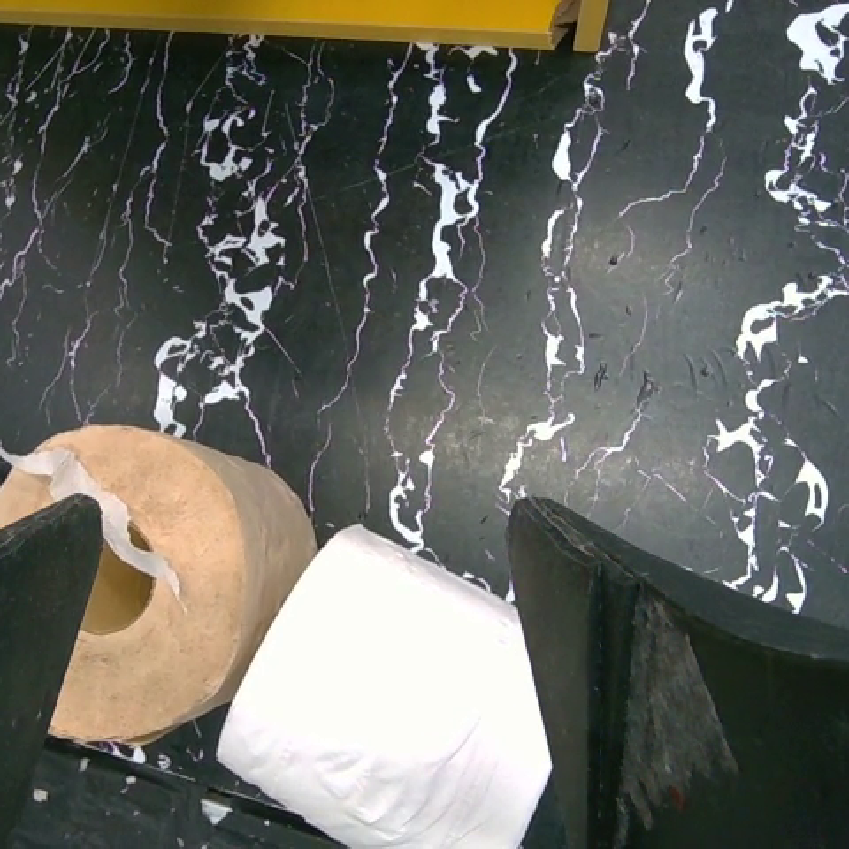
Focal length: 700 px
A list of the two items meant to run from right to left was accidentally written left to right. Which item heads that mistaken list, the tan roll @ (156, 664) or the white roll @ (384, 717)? the tan roll
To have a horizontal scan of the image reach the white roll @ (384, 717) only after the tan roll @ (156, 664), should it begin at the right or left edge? left
